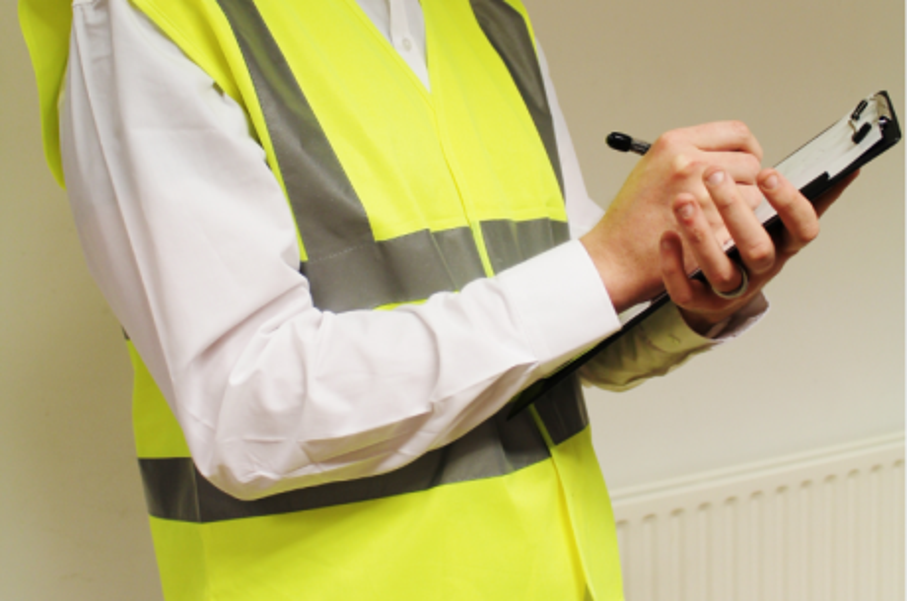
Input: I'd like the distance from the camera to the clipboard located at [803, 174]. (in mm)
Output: Approximately 587 mm
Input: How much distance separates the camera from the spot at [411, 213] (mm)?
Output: Approximately 624 mm
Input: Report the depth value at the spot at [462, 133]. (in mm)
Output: Approximately 687 mm
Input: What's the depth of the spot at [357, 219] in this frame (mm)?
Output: Approximately 607 mm
